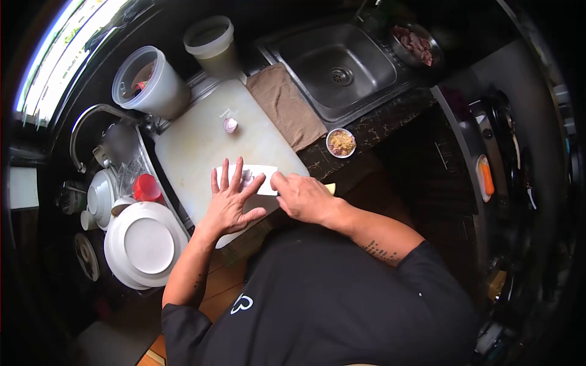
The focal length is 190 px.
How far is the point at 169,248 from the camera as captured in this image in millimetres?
401

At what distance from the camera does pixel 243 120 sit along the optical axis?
1.559 feet

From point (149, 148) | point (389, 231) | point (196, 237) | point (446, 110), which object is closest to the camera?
point (389, 231)

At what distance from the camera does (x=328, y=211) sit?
0.33 m

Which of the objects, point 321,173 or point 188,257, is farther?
point 321,173

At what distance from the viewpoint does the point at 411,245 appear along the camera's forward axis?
0.28 metres

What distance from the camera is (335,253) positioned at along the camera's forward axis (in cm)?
32.3

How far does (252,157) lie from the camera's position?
18.69 inches

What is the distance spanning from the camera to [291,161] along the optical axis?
0.47 m

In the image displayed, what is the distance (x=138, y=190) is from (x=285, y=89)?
0.52 meters

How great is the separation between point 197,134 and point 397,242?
1.839 feet

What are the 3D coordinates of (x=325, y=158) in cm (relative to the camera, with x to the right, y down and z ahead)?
(8.6, -7.6, 52.4)

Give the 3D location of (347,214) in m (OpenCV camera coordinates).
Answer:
(0.095, 0.052, 0.326)

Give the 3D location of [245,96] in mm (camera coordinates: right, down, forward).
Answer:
(-140, -253, 481)

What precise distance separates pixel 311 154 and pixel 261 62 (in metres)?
0.35

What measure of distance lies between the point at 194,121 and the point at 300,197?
0.40 metres

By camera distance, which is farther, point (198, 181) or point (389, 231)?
point (198, 181)

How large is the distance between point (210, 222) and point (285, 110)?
0.36 m

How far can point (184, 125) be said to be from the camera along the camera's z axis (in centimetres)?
48.0

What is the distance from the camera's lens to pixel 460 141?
1.718 feet

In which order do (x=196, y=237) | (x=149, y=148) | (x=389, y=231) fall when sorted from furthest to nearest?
(x=149, y=148), (x=196, y=237), (x=389, y=231)

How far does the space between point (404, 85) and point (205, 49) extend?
671mm

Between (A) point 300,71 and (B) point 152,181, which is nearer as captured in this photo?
(B) point 152,181
